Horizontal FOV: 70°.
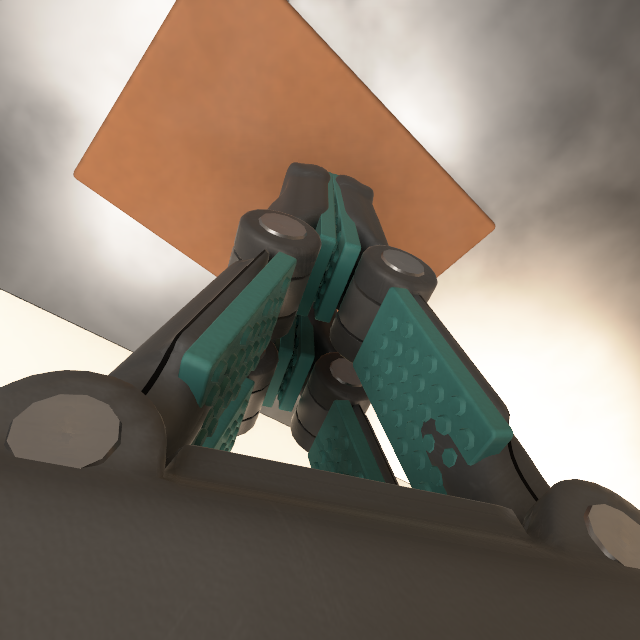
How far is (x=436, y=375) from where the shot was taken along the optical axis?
0.069 meters

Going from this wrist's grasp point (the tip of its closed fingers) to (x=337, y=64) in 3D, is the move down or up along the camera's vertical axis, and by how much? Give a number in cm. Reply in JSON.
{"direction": "up", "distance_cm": 6.6}

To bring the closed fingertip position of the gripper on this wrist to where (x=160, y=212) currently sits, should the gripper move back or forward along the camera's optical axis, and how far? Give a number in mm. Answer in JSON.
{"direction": "forward", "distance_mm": 38}

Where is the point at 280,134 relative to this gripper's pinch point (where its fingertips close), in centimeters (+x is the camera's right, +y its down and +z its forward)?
(-0.9, -4.9, 2.4)

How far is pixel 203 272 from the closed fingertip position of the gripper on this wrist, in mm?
73

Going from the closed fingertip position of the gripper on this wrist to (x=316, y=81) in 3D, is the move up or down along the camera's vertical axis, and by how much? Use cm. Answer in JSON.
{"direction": "up", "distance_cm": 6.2}

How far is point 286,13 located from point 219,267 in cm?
8.9

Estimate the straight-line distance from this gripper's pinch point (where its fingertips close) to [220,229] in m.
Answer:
0.058

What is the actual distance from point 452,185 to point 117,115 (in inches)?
4.59

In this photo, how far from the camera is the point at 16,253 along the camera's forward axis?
17.9 cm

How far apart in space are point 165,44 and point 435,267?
121 millimetres

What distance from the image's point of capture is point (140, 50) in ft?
0.461

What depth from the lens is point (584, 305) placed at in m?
0.200

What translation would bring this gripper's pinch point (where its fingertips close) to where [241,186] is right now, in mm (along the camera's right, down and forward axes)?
(-24, -35, 33)

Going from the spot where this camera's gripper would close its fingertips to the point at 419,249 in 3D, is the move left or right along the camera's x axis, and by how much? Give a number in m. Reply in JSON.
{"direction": "right", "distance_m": 0.043}

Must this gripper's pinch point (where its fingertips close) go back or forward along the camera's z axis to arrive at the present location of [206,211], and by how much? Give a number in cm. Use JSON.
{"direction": "forward", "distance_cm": 3.9}

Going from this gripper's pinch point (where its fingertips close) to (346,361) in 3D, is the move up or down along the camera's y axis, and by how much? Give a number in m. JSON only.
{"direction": "down", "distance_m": 0.023}

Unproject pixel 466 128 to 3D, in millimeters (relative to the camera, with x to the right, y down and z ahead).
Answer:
(51, -66, 156)

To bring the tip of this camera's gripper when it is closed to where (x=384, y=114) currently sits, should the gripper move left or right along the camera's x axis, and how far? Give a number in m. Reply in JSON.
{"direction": "right", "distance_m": 0.026}

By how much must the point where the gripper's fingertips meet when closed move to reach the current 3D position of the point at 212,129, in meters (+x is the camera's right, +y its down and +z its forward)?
(-0.032, -0.050, 0.022)
